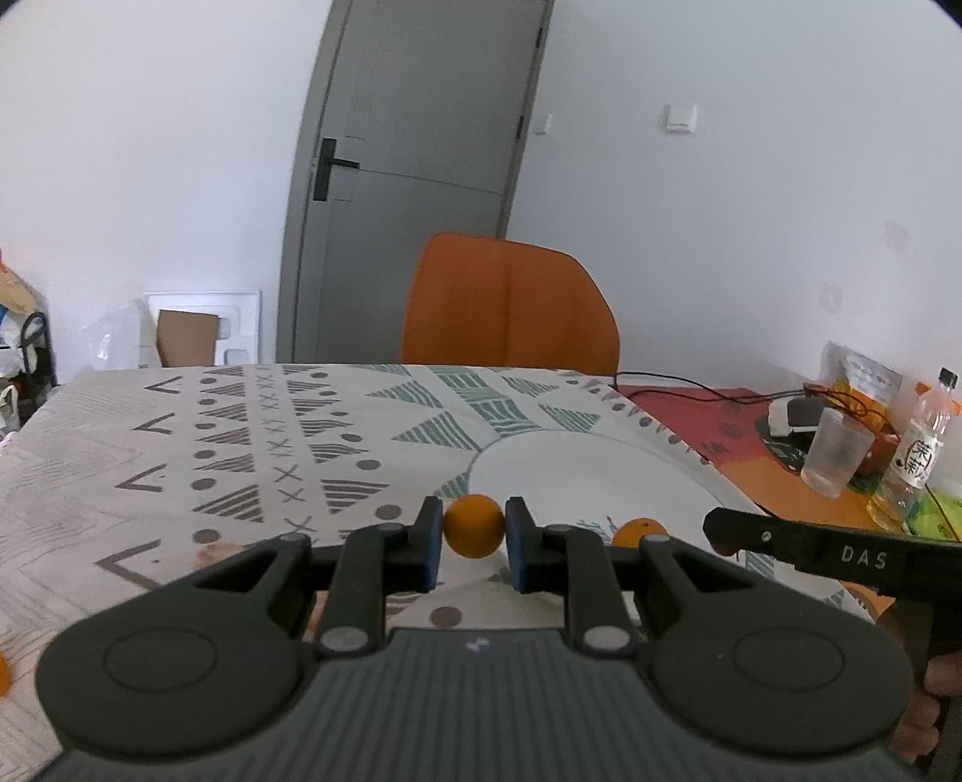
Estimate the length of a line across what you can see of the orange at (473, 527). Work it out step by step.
Real size ≈ 2.0 cm
Opposite edges: (473, 494), (473, 558)
Size in pixels = 558 - 494 = 64 px
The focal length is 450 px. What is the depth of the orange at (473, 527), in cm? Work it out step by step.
Depth = focal length × real size / size in pixels = 450 × 2.0 / 64 = 14.1 cm
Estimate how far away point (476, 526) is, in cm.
13.1
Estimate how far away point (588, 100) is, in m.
1.267
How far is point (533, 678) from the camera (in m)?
0.051
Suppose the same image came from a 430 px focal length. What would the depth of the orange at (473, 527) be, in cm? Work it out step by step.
Depth = focal length × real size / size in pixels = 430 × 2.0 / 64 = 13.4 cm
